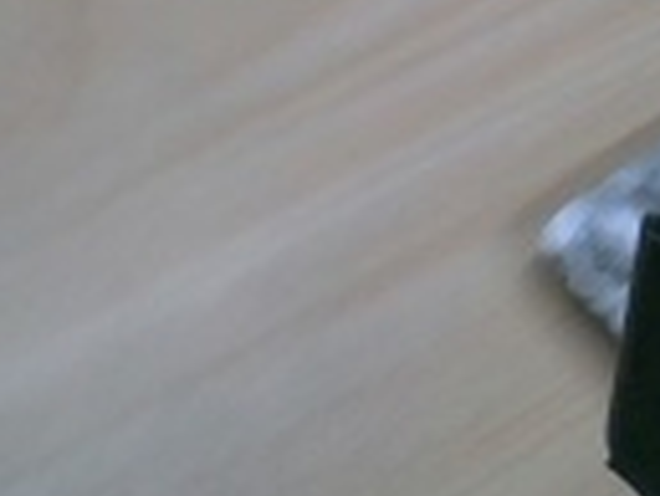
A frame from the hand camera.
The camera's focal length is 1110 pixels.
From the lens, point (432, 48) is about eighteen centimetres away.
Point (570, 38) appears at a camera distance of nineteen centimetres.
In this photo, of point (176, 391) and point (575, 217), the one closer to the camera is point (176, 391).
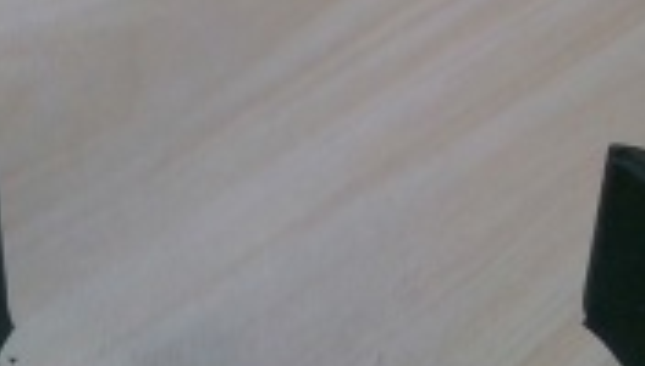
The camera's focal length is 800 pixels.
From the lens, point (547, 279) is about seventeen centimetres away.
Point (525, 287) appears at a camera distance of seventeen centimetres.
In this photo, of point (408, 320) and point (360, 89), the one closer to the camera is point (408, 320).
